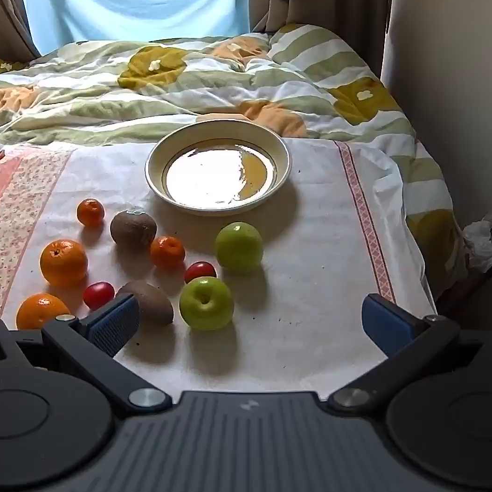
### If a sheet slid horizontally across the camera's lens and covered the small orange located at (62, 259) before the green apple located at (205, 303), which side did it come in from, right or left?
left

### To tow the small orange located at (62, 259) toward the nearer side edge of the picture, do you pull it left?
yes

